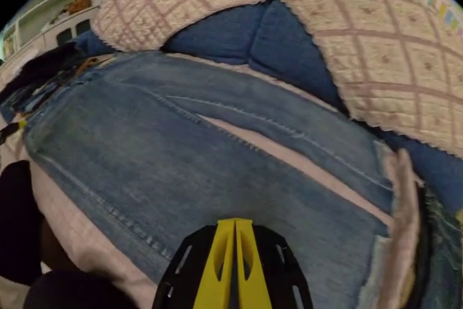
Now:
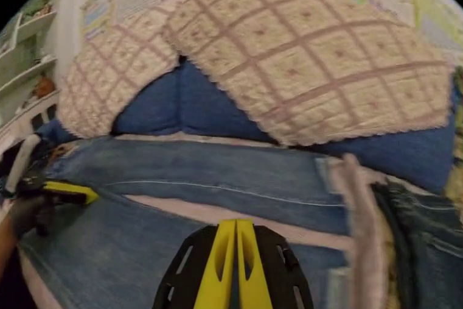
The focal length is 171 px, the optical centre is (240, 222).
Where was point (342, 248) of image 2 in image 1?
[386, 223]
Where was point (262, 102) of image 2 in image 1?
[350, 72]
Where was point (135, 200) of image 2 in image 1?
[210, 122]
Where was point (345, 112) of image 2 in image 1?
[414, 115]
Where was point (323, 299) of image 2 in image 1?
[370, 257]
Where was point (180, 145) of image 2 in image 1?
[249, 80]
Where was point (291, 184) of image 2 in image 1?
[356, 155]
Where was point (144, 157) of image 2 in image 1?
[211, 80]
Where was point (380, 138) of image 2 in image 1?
[429, 149]
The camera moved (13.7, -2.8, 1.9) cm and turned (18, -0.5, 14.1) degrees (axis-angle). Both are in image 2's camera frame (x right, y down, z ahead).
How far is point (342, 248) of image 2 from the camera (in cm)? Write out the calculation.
Match in image 1: (386, 223)
Lens distortion: too large to triangulate
Estimated depth ≈ 25.4 cm
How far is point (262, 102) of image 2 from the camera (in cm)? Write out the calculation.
Match in image 1: (350, 72)
Lens distortion: too large to triangulate
Estimated depth ≈ 38.0 cm
